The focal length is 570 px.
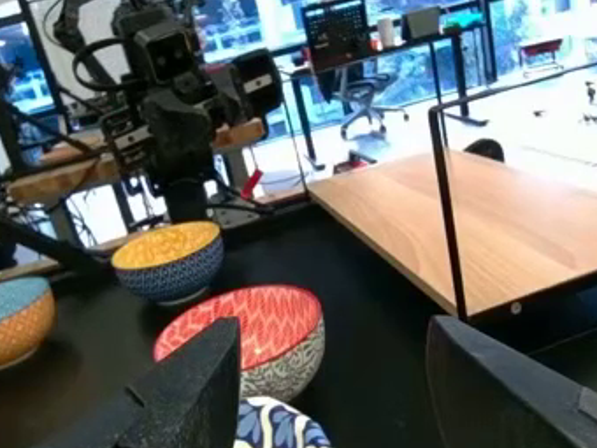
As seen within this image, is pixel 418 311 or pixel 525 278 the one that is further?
pixel 418 311

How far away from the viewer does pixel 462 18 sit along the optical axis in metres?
3.99

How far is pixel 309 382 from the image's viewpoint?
40.7 centimetres

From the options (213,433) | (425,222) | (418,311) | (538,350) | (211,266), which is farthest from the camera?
(211,266)

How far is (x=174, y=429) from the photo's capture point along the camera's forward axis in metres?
0.06

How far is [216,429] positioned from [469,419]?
1.50 inches

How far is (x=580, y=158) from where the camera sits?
10.681 ft

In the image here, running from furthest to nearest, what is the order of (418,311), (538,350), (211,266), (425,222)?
1. (211,266)
2. (425,222)
3. (418,311)
4. (538,350)

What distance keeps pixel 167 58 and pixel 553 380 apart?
55.0 centimetres

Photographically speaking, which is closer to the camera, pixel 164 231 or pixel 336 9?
pixel 164 231

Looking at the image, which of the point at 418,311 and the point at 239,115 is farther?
the point at 239,115

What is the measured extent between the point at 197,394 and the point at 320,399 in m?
0.33

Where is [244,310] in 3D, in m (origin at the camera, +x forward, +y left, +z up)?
(0.437, 0.041, -0.066)

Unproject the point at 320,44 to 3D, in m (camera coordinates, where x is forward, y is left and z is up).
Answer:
(3.743, -0.141, 1.152)

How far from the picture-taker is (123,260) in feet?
1.99

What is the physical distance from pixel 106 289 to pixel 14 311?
0.14 meters

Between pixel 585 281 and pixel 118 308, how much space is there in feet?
1.48

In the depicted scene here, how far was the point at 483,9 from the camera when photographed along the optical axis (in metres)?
3.97

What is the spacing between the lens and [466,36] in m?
4.04

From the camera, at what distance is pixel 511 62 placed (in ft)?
13.53

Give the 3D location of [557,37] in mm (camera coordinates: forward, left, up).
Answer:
(4115, -1842, 1321)

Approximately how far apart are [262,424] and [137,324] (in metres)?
0.28

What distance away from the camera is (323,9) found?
369.3 centimetres
